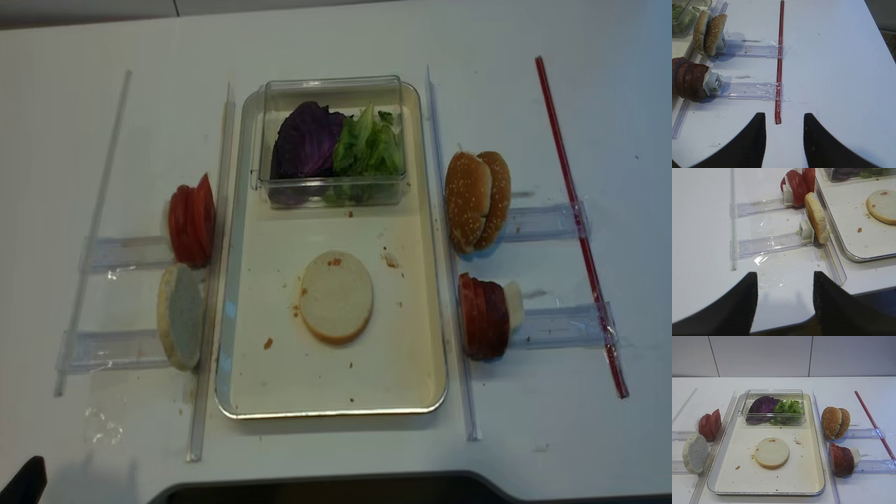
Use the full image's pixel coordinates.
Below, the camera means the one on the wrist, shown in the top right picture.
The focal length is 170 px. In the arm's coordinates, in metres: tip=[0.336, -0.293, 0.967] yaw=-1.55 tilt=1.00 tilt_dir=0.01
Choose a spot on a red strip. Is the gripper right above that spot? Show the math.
Red strip: at (778, 70)
Where the gripper would land: (782, 167)
Error right in the picture ≈ -0.009 m
Error up in the picture ≈ 0.188 m
Picture right, in the arm's axes = (cos(yaw), sin(yaw)) = (cos(-1.55), sin(-1.55)) = (0.021, -1.000)
Picture up, in the arm's axes = (-sin(yaw), cos(yaw)) = (1.000, 0.021)
Move = error right × picture right + error up × picture up = -0.009 × (0.021, -1.000) + 0.188 × (1.000, 0.021) = (0.188, 0.013) m
Goal = tip + move = (0.336, -0.293) + (0.188, 0.013) = (0.524, -0.280) m
Length of the move = √(0.188² + 0.013²) = 0.188 m
Lined up (within 0.02 m)? 0.188 ≥ 0.02, so no
